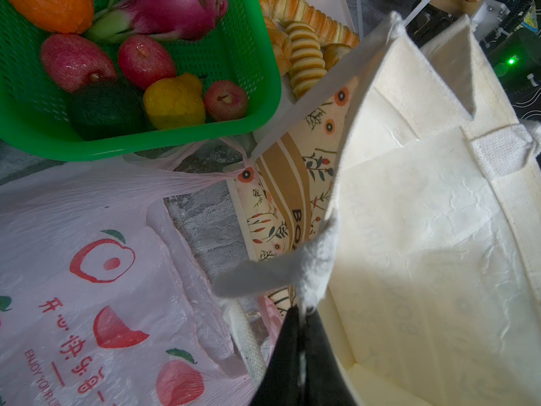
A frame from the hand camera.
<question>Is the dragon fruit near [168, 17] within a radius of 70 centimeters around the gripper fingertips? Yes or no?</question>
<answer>yes</answer>
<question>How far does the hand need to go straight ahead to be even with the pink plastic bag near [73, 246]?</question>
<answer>approximately 14.5 centimeters</answer>
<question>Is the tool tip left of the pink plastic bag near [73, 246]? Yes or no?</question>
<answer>no</answer>
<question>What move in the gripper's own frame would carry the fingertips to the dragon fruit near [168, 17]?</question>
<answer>left: 16.0 centimeters, up: 14.0 centimeters, forward: 27.3 centimeters</answer>
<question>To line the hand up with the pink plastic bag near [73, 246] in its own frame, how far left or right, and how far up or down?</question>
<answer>left: 25.9 centimeters, down: 8.1 centimeters</answer>
